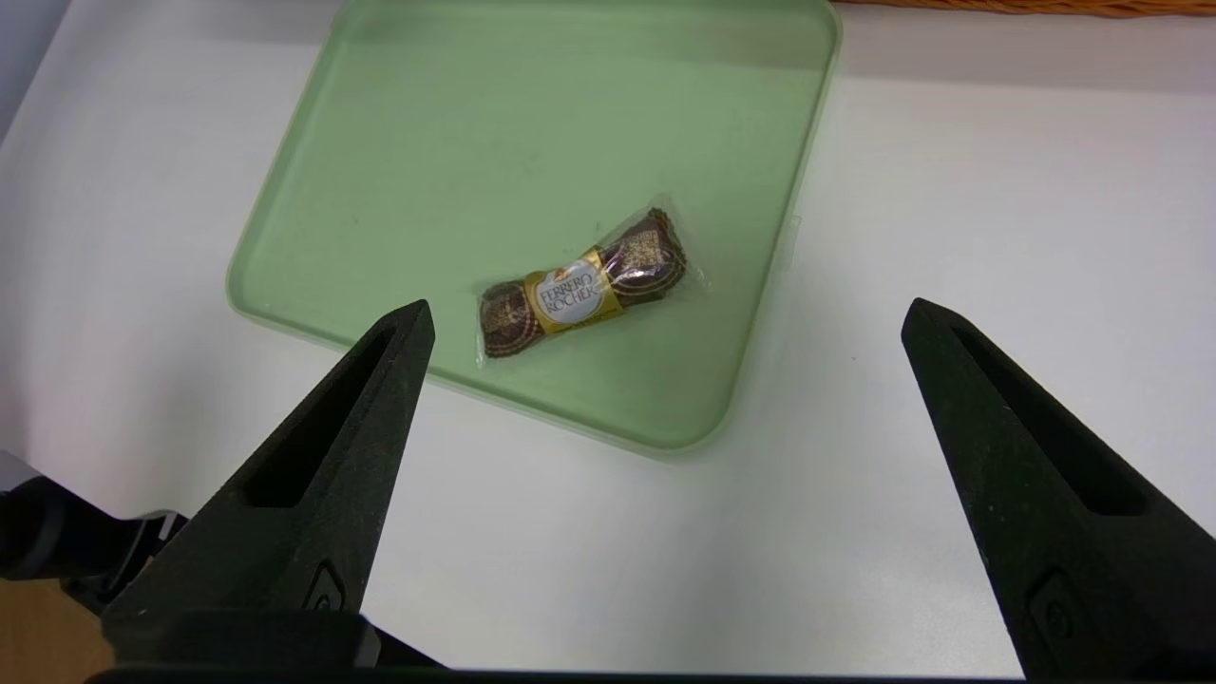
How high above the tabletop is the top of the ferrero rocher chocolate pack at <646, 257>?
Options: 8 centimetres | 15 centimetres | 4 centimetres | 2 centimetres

4 centimetres

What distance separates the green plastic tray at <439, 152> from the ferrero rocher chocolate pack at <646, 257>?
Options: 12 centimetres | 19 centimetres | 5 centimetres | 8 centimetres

19 centimetres

